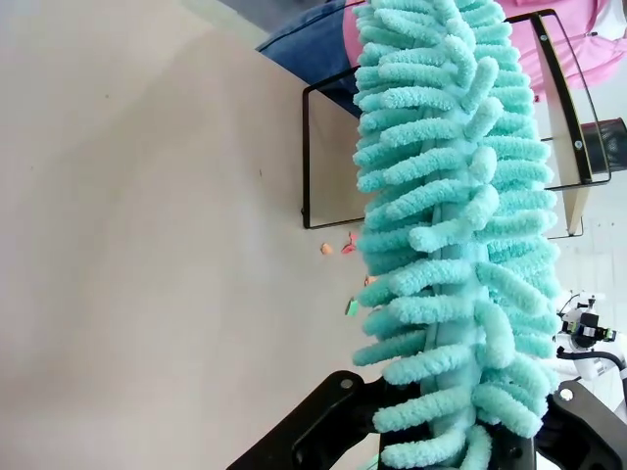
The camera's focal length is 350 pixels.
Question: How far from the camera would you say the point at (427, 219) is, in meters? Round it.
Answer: 0.10 m

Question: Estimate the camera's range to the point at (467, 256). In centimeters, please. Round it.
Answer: 9 cm

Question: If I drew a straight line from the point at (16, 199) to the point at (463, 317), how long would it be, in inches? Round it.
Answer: 11 in

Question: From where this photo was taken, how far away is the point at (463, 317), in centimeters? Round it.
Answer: 9 cm

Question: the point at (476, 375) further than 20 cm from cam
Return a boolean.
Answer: false

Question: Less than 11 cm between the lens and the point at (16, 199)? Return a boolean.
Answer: false

